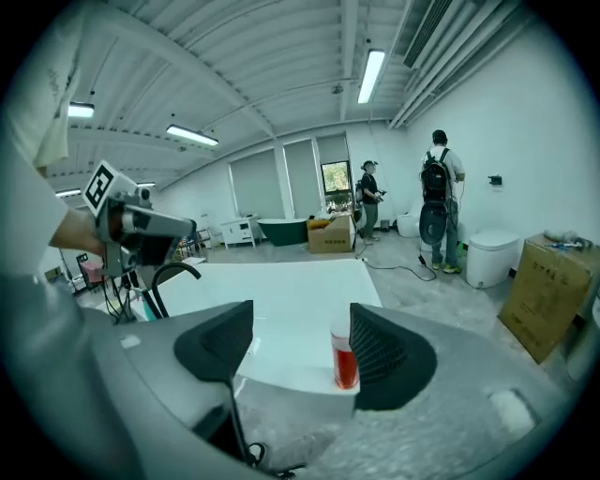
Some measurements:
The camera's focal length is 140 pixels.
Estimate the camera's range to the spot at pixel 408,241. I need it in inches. 84.1 in.
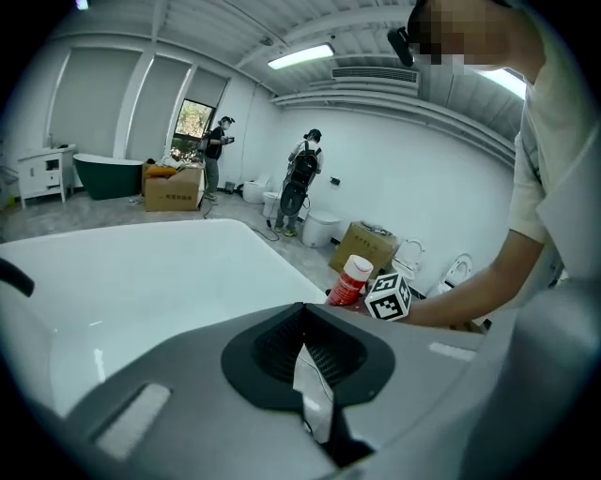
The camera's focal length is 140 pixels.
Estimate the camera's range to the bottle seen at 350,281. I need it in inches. 11.4 in.
